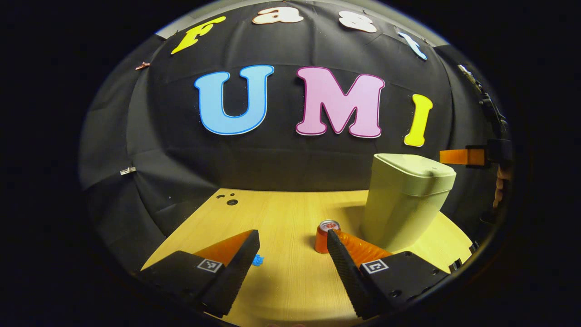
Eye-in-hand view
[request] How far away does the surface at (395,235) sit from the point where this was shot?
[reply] 239mm.
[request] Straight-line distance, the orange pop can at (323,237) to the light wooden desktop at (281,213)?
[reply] 258mm.
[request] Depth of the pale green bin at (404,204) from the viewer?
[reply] 210mm.
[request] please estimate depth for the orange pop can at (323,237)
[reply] 310mm.
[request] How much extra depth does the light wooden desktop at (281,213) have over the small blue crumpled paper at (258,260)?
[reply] 233mm.
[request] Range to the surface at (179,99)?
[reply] 430mm.
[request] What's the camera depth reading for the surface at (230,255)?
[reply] 88mm.
